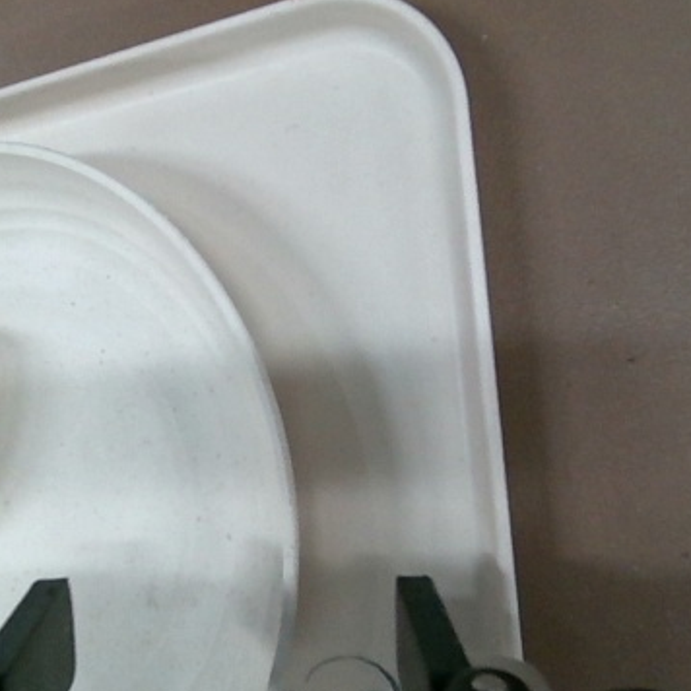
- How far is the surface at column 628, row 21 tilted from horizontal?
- 0°
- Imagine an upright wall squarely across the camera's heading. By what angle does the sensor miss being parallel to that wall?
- 71°
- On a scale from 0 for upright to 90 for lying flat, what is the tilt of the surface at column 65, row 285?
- 89°
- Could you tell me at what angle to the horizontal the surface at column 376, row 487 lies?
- 0°
